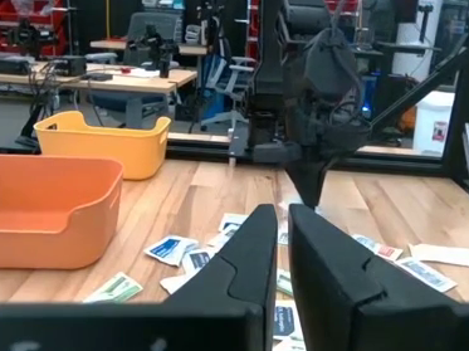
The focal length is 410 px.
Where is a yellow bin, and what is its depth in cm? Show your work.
Location: (72, 139)
Edge pixels: (39, 140), (165, 149)
Size in the image = sqrt((165 - 39)**2 + (149 - 140)**2) = 126 px
Physical size ~ 19.2 cm
Distance from the camera = focal length * physical size / size in the image = 410 * 19.2 / 126 = 62.5 cm
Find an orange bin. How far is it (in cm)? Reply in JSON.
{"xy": [1, 211], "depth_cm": 50.9}
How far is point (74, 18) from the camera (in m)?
4.568
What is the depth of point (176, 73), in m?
2.405
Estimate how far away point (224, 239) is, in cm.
49.7
